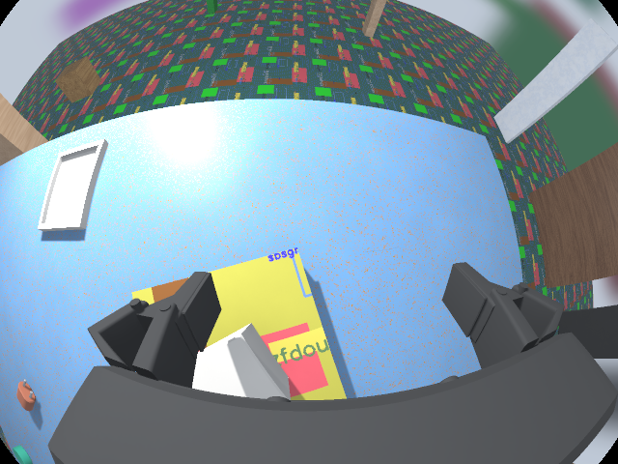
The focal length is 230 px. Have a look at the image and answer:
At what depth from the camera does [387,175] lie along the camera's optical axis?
0.719 ft

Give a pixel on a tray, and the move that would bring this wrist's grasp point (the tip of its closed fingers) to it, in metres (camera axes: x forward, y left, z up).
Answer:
(71, 188), offset (0.072, 0.295, 0.078)

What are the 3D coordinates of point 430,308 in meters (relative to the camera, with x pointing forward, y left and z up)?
(0.189, -0.114, -0.072)

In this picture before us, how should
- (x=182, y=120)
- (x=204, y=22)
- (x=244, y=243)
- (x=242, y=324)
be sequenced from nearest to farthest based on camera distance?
(x=242, y=324), (x=244, y=243), (x=182, y=120), (x=204, y=22)

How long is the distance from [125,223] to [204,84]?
4.977 feet

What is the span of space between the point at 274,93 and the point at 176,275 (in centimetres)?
139.9

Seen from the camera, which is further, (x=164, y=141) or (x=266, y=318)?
(x=164, y=141)

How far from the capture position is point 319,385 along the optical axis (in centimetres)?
14.4

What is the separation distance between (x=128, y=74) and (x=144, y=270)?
7.177 ft

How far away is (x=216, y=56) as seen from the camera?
1308mm

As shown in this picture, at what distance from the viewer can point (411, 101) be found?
1393 mm

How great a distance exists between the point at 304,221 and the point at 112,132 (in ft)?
0.875

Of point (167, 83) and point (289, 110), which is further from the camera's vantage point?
point (167, 83)

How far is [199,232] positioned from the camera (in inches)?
7.13

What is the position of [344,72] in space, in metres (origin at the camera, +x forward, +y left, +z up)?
(1.384, -0.255, 1.157)

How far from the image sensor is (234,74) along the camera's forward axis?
4.132 feet

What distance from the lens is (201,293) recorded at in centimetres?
8.2

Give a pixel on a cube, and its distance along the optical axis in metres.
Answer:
(240, 367), 0.101 metres

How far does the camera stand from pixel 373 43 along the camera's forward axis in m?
1.585
